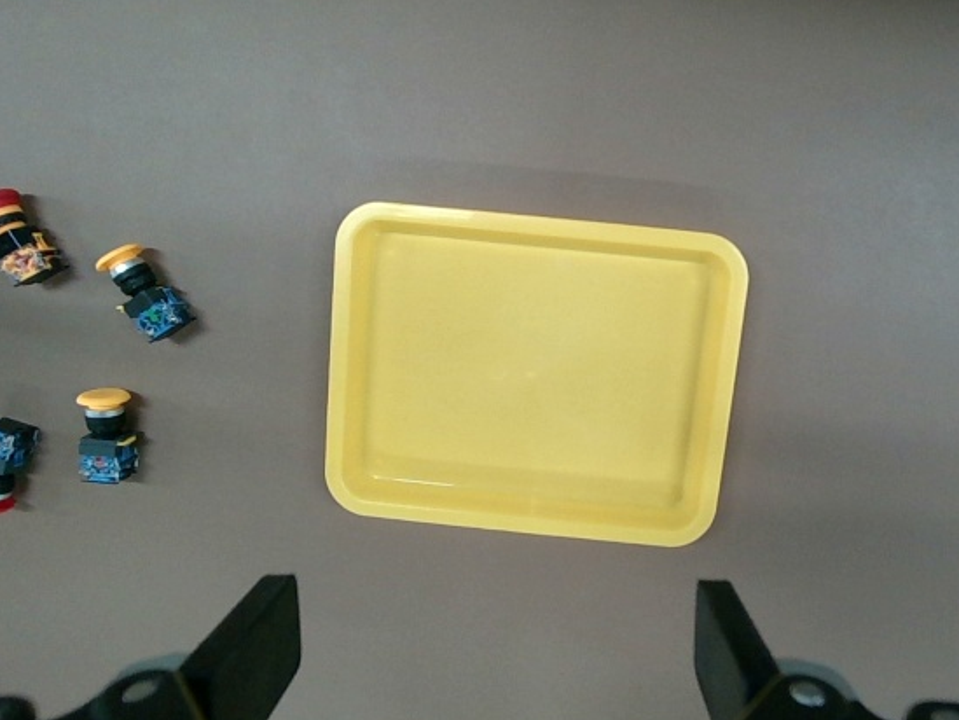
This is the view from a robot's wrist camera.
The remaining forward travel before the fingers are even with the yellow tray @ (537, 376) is 42.3 centimeters.
